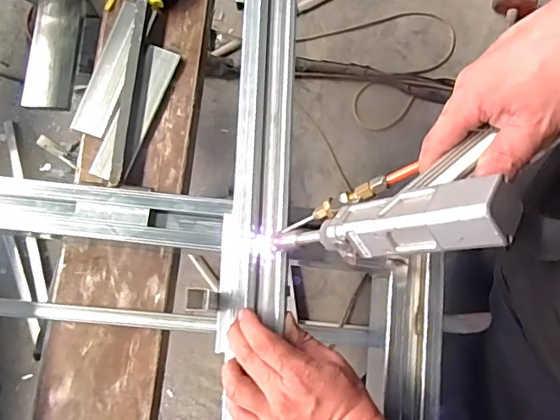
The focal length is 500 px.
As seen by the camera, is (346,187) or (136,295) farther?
(346,187)

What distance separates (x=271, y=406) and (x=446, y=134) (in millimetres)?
272

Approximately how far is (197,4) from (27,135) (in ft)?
2.89

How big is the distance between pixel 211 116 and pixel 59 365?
2.935ft

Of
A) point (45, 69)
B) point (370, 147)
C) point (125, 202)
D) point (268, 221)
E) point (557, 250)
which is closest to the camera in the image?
point (557, 250)

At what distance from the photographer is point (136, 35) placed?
665mm

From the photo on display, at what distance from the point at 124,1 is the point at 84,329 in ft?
1.47

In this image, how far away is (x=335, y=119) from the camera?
1338 mm

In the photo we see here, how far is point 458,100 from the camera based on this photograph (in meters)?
0.36

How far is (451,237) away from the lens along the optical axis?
12.91 inches

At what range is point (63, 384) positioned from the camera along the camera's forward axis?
615 millimetres

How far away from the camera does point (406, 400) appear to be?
547 mm

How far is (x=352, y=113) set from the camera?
133.8 cm

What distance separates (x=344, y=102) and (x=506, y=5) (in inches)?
20.73

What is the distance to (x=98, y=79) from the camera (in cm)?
68.1

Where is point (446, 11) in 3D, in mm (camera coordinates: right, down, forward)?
(468, -562, 1411)

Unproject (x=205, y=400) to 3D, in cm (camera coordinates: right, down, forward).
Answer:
(-18.7, 47.4, 125.9)

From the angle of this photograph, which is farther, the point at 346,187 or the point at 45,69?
the point at 346,187

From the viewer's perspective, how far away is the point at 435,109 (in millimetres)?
1329

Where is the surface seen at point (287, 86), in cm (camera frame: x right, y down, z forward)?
(0.8, -13.3, 53.5)

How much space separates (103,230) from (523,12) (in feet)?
4.34

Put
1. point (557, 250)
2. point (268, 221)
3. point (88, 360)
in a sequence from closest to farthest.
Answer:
point (557, 250)
point (268, 221)
point (88, 360)

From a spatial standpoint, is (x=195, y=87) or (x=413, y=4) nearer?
(x=195, y=87)
